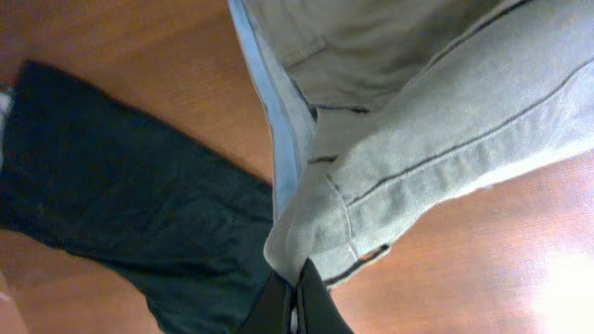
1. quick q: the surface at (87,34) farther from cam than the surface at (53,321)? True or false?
false
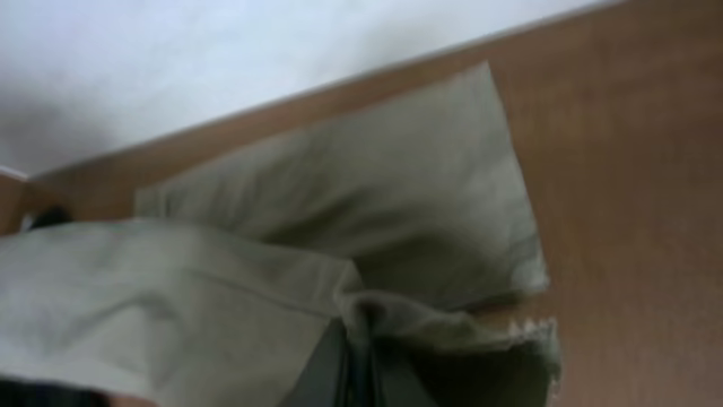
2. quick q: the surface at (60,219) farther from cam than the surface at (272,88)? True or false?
true
